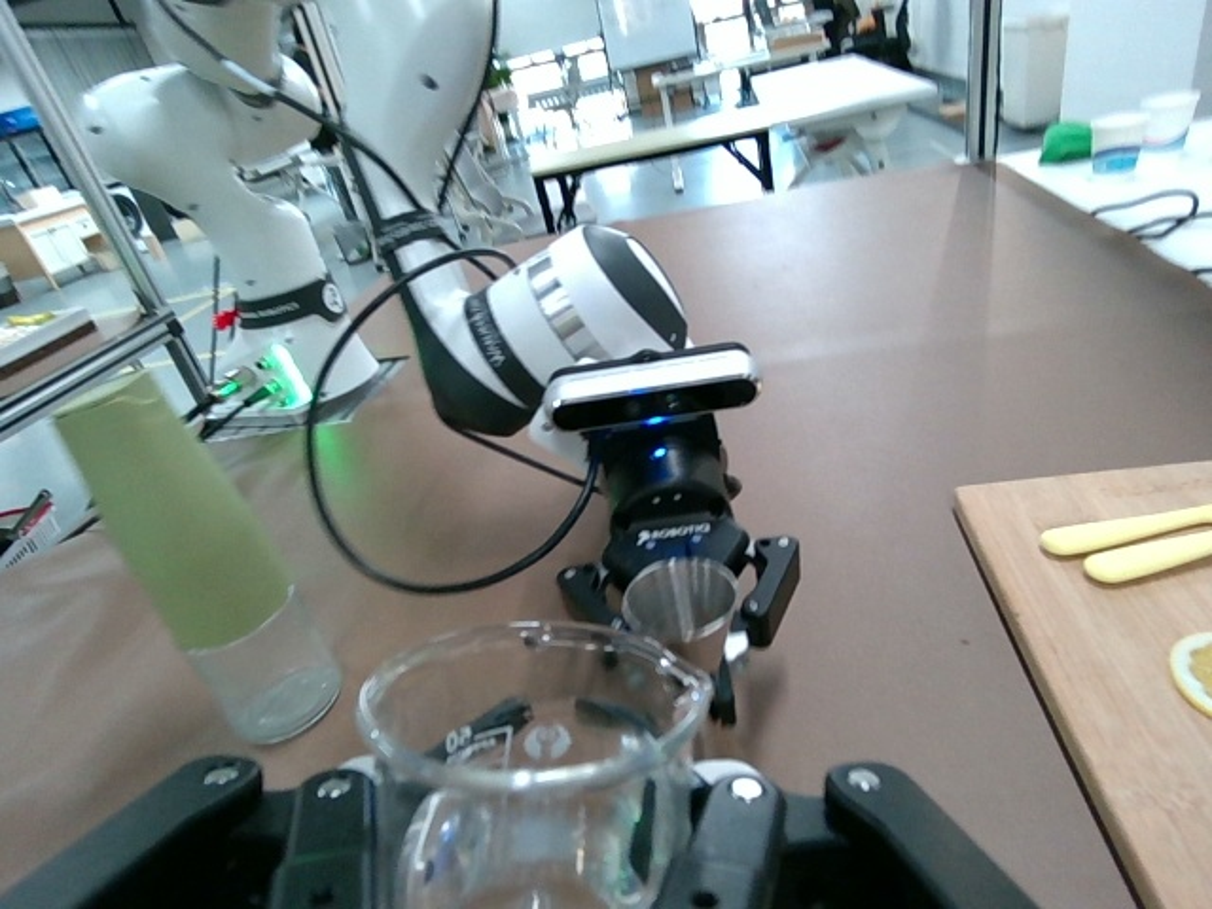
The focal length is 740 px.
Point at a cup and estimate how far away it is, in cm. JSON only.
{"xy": [527, 743], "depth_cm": 16.6}
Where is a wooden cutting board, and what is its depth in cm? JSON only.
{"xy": [1091, 642], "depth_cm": 37.3}
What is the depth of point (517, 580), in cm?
54.9
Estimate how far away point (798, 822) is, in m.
0.109
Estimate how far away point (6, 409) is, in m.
1.344
